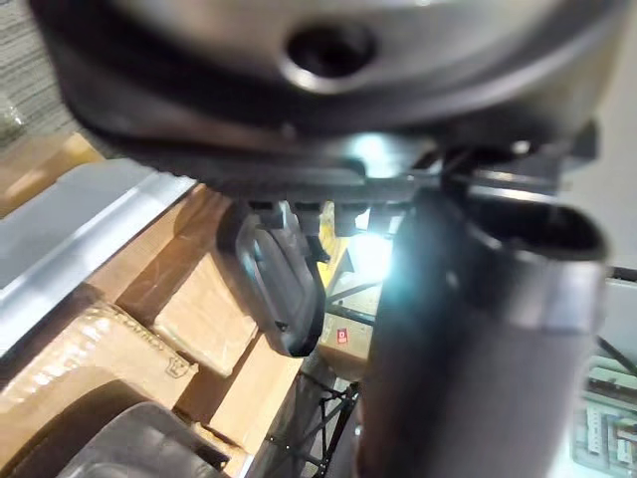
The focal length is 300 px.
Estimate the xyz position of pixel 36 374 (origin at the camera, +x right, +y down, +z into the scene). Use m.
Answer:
(-0.216, 0.086, 0.213)

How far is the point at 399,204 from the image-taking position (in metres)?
0.09

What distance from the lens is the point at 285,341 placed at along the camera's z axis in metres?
0.45

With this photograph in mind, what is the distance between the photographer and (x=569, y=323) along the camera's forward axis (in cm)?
3.8

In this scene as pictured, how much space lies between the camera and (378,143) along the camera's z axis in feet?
0.15

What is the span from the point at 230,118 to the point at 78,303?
282 millimetres

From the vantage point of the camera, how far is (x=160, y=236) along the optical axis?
0.996 ft

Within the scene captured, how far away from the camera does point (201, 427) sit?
346 mm

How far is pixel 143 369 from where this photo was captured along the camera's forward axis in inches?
11.38

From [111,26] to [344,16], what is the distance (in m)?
0.03

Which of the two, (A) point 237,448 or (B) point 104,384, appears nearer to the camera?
(B) point 104,384

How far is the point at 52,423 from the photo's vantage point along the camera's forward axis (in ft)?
0.72

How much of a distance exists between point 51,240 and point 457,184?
28.2 centimetres

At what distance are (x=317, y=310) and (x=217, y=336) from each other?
0.625 ft

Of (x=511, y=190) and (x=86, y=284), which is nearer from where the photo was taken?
(x=511, y=190)

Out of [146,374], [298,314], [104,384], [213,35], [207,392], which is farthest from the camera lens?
[298,314]

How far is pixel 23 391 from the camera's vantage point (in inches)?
8.15

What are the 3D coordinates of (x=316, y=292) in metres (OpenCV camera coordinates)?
(-0.027, 0.061, 0.504)

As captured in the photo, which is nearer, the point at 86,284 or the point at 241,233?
the point at 86,284

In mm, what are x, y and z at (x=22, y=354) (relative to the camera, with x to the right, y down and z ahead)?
(-228, 72, 215)

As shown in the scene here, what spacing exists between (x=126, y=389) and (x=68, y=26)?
0.29m

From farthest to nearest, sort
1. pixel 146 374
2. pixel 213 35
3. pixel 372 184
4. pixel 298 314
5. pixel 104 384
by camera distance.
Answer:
1. pixel 298 314
2. pixel 146 374
3. pixel 104 384
4. pixel 372 184
5. pixel 213 35

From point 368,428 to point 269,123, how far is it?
6.0 cm
